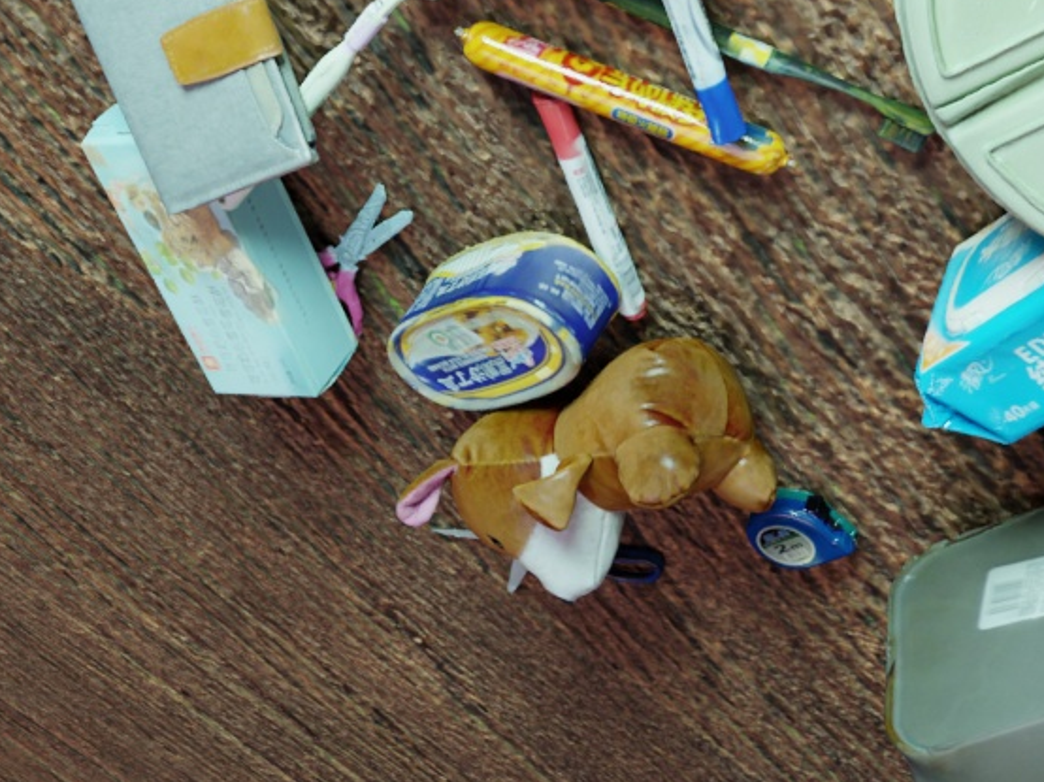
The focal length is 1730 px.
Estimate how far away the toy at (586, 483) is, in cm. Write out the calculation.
Edges: (402, 522), (733, 368)
Physical size ~ 19.6 cm
Size in pixels = sqrt((733 - 402)**2 + (522 - 368)**2) = 365 px
Depth = focal length * physical size / size in pixels = 1730 * 19.6 / 365 = 92.9 cm
